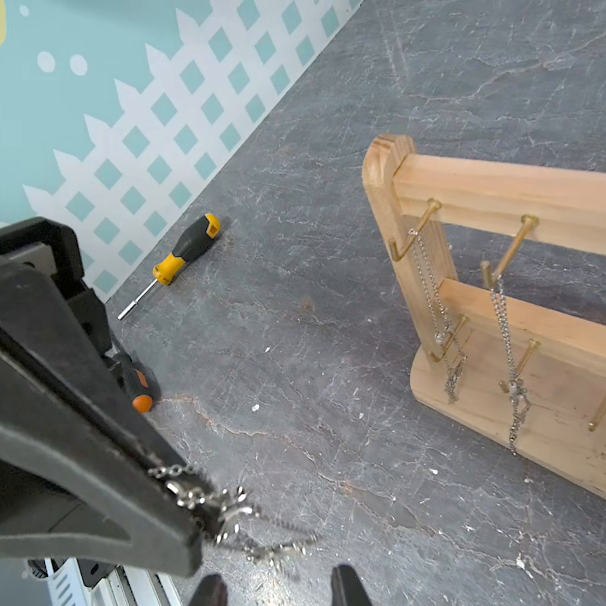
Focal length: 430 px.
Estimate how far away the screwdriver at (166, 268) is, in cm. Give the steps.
Real span ≈ 19.0 cm
Edges: (117, 318), (217, 218)
Span in pixels = √((217 - 117)² + (318 - 218)²) = 141 px
Distance from the camera = focal length × real span / span in pixels = 430 × 19.0 / 141 = 57.9 cm
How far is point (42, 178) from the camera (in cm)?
57.4
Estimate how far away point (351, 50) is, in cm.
59.3
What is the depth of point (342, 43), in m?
0.61
